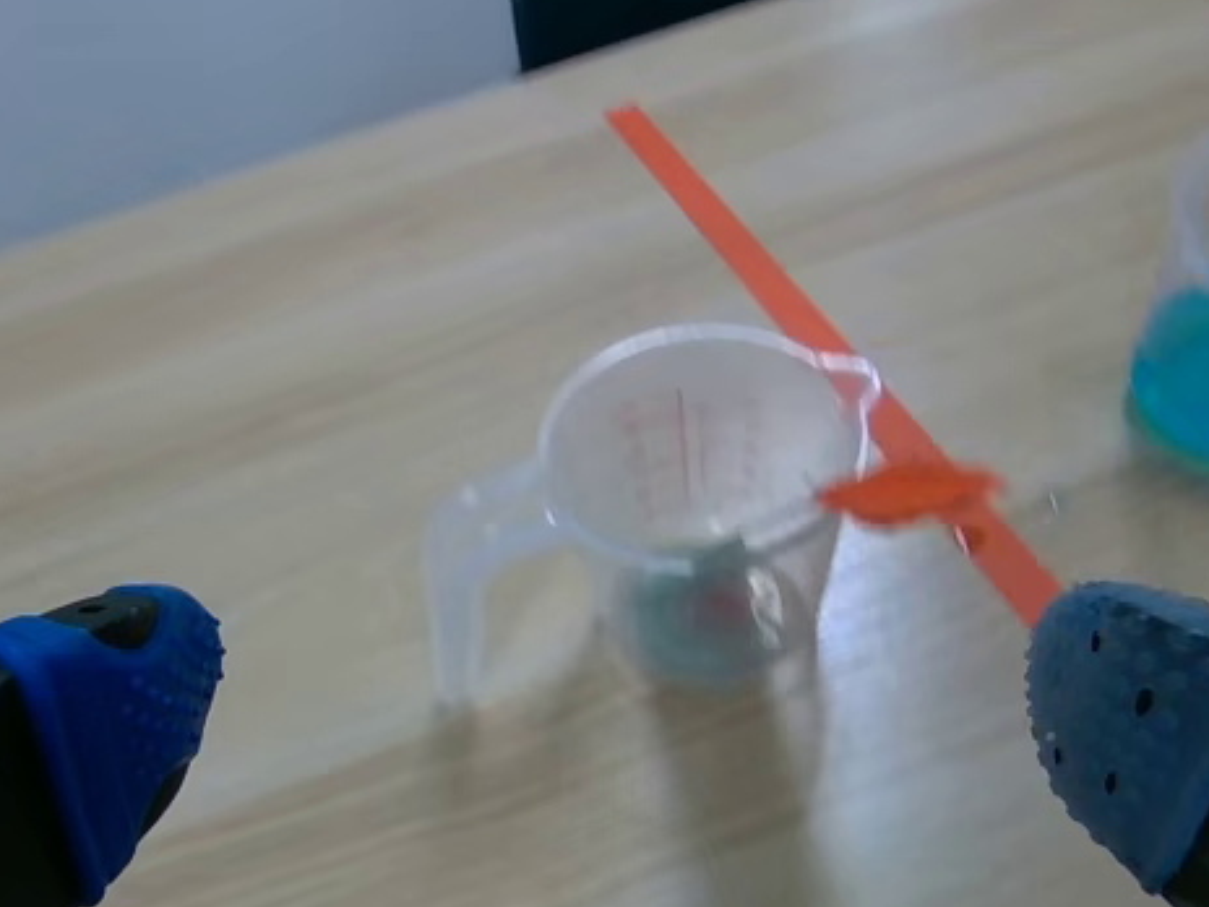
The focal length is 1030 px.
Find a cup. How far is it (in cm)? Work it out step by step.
Position in the image: (689, 441)
Edges: (642, 333), (666, 679)
Size in the image = sqrt((666 - 642)^2 + (679 - 333)^2) = 347 px
Actual size ≈ 11.2 cm
Depth = focal length * actual size / size in the image = 1030 * 11.2 / 347 = 33.2 cm
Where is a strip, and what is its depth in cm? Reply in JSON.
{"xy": [1001, 553], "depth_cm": 35.8}
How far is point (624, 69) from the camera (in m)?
0.59
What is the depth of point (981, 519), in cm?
36.8
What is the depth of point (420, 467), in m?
0.42
